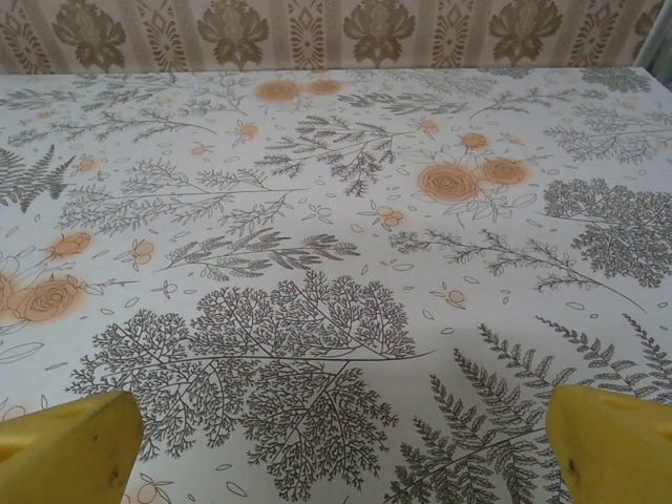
the surface at (100,138)–the surface at (344,399) distance (cm) ... 27.9
camera depth of the surface at (344,399) (cm) ... 17.5
the surface at (100,138) range from camera (cm) ... 31.5
depth to the surface at (43,60) (cm) ... 41.7
real distance the surface at (416,95) to the surface at (43,60) (cm) ... 38.2
the surface at (359,333) range from camera (cm) ... 19.7
the surface at (416,95) camera depth (cm) ... 35.3
